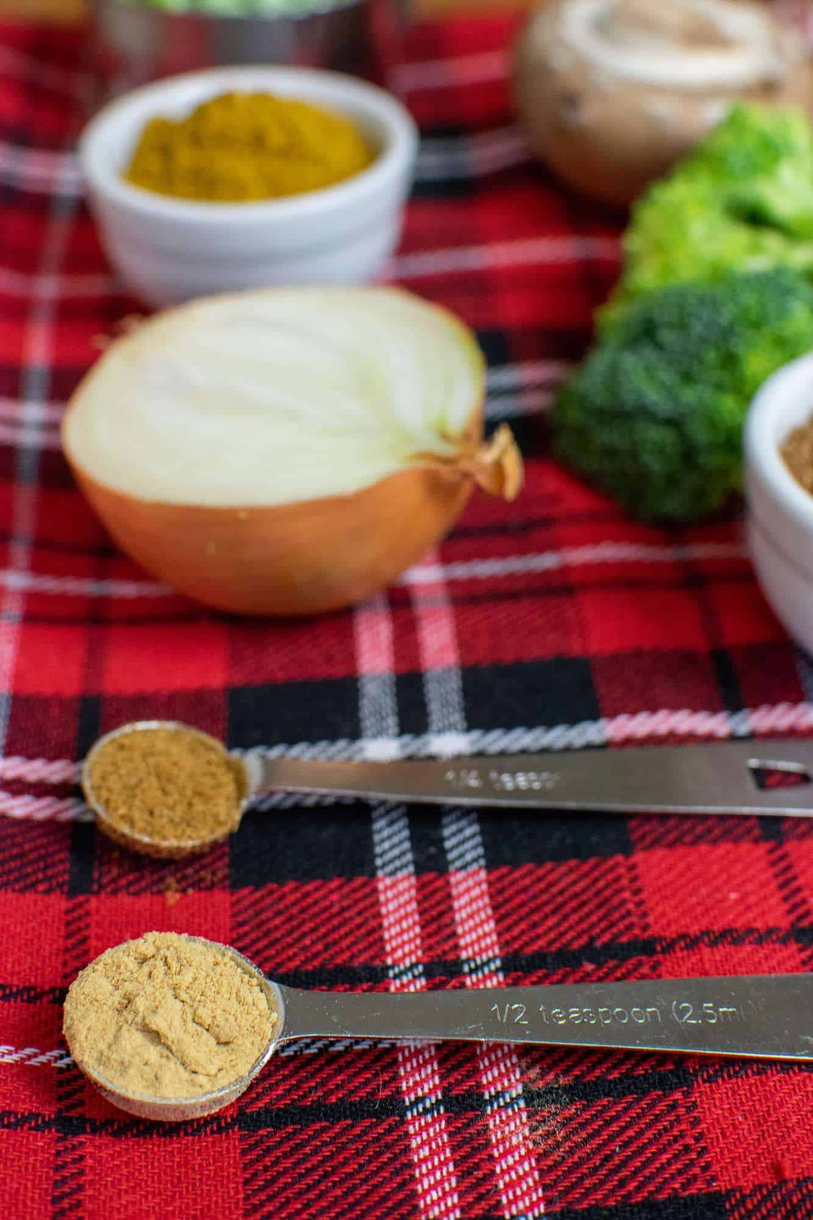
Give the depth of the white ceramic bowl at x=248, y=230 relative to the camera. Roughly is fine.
approximately 304mm

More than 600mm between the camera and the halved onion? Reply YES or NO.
NO

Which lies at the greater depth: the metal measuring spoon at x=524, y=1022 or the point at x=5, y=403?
the point at x=5, y=403

